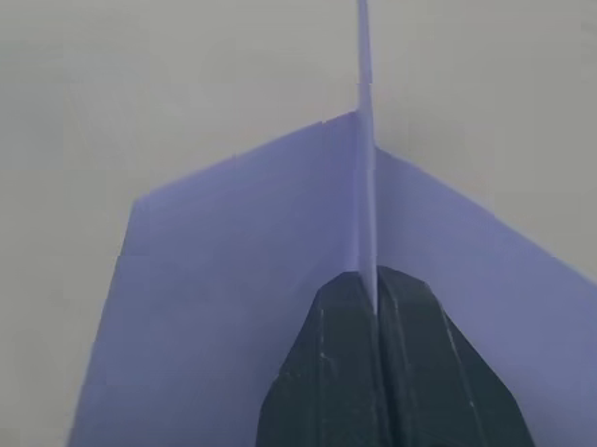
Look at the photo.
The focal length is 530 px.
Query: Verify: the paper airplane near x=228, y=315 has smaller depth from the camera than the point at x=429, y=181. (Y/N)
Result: Y
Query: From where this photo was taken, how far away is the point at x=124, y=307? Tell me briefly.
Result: The z-distance from the camera to the point at x=124, y=307 is 96 millimetres.
